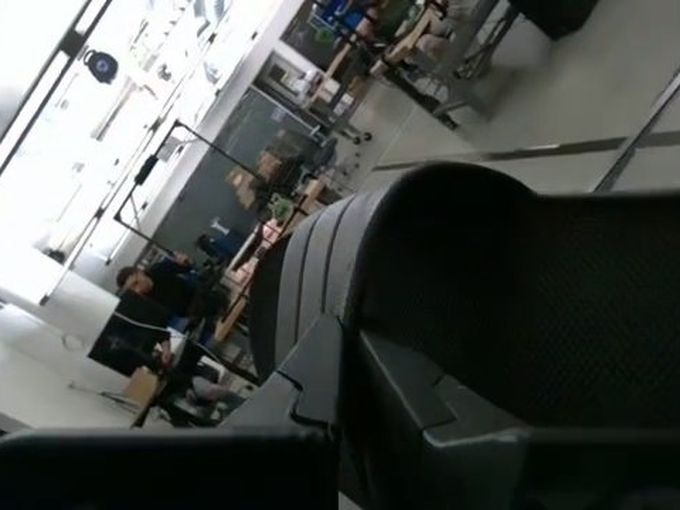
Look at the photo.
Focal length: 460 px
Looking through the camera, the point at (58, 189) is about 4.289 m away.
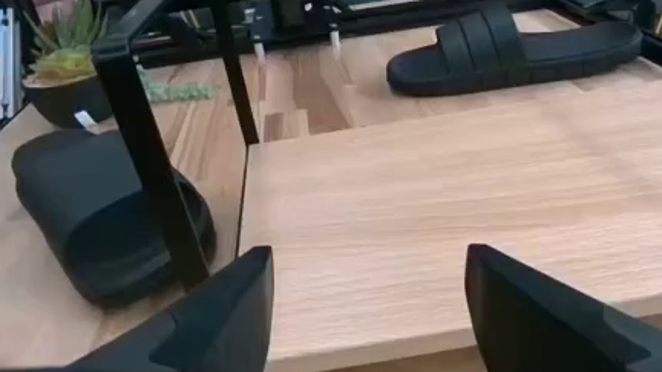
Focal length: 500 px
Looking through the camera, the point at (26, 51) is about 0.671 m away.
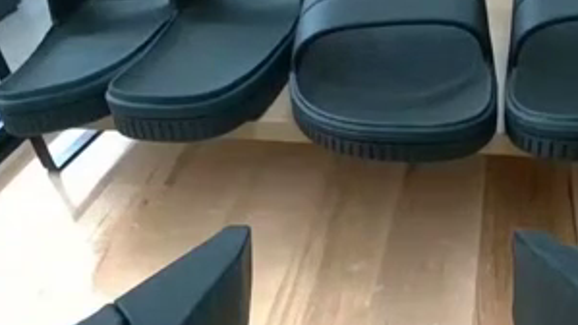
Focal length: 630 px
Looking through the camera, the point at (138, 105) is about 0.311 m away.
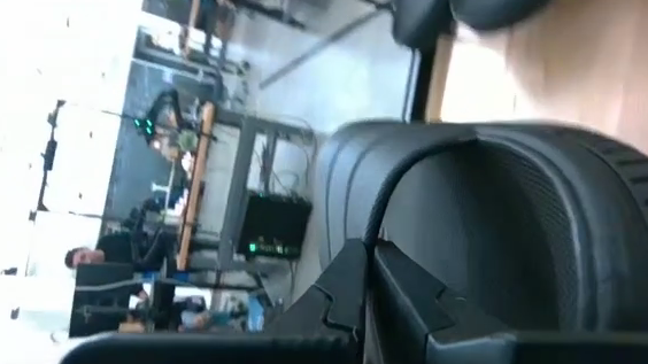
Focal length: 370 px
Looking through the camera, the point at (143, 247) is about 3.253 m away.
